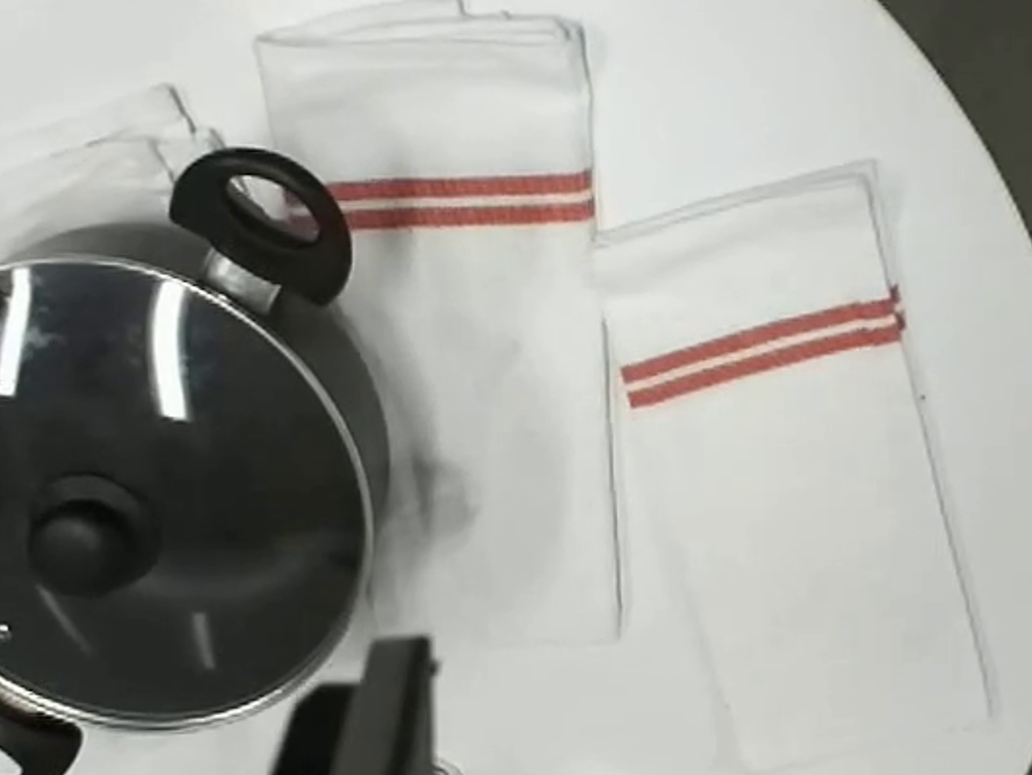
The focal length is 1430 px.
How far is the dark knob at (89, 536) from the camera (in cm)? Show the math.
Physical span ≈ 5.3 cm
Edges: (28, 536), (154, 536)
Apparent span = 154 - 28 = 126 px
Distance = focal length * physical span / apparent span = 1430 * 5.3 / 126 = 60.2 cm
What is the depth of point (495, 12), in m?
0.665
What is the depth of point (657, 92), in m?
0.677
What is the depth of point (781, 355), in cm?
73.1
